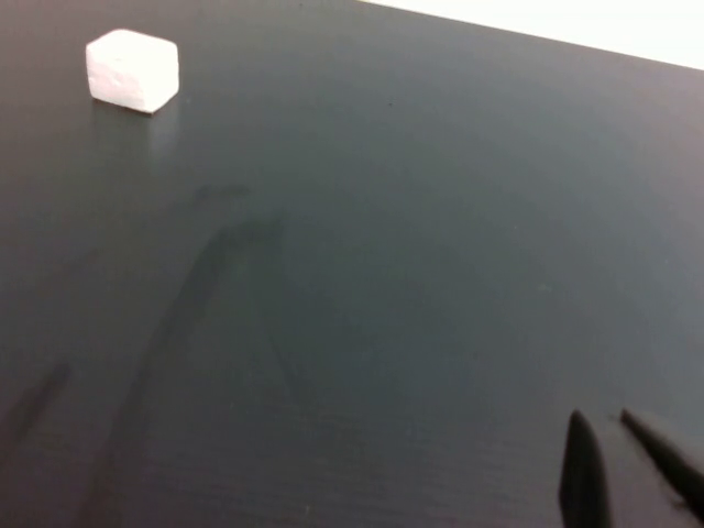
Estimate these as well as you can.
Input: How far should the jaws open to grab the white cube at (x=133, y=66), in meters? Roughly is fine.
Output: The white cube at (x=133, y=66): about 0.05 meters.
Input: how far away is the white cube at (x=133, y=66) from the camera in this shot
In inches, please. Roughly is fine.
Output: Close to 13 inches.
